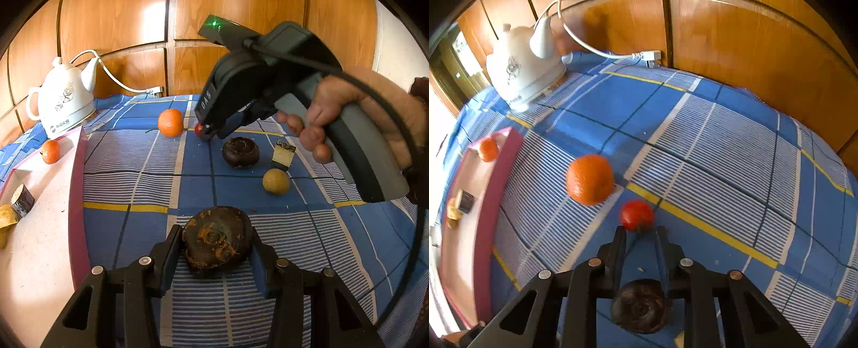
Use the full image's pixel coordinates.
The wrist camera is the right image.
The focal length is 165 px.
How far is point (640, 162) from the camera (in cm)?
15.3
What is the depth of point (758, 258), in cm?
10.5
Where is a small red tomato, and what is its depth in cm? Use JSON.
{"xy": [637, 214], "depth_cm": 11.3}
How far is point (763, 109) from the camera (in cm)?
16.3
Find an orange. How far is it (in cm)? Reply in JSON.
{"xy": [590, 179], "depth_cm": 11.5}
